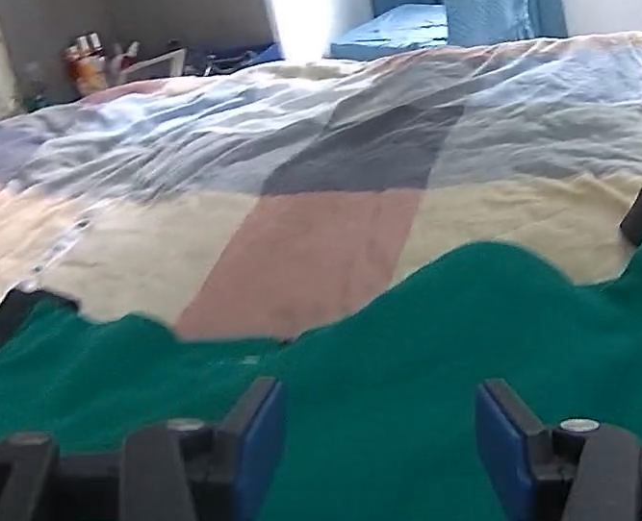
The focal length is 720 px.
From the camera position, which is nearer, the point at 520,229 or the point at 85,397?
the point at 85,397

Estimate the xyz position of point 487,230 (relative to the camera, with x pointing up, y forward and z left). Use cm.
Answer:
(2.4, 54.8, -13.0)

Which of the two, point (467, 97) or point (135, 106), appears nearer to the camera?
point (467, 97)

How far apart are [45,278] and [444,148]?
42.2 cm

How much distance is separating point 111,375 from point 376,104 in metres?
0.53

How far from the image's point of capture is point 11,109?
4.428ft

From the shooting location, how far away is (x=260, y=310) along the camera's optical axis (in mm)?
554

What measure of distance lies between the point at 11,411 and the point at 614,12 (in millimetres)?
2208

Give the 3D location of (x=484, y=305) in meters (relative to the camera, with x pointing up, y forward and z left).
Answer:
(-0.023, 0.360, -0.084)

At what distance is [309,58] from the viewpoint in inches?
68.55

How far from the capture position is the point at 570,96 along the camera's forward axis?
71.0 centimetres

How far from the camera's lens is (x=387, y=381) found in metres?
0.32

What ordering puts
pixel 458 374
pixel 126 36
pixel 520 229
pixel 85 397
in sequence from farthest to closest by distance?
pixel 126 36
pixel 520 229
pixel 85 397
pixel 458 374

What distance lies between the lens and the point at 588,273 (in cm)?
45.7

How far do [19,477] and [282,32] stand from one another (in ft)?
5.30

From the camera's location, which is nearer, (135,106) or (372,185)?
(372,185)

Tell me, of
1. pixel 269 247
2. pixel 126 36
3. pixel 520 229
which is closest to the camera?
pixel 520 229

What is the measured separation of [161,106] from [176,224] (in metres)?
0.40

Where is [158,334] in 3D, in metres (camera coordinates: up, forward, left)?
(-0.049, 0.466, 0.108)

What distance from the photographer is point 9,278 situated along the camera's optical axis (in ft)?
2.31

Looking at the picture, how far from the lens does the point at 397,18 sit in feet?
6.13

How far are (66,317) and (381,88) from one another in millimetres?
518

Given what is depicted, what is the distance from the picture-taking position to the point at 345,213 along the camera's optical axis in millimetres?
648
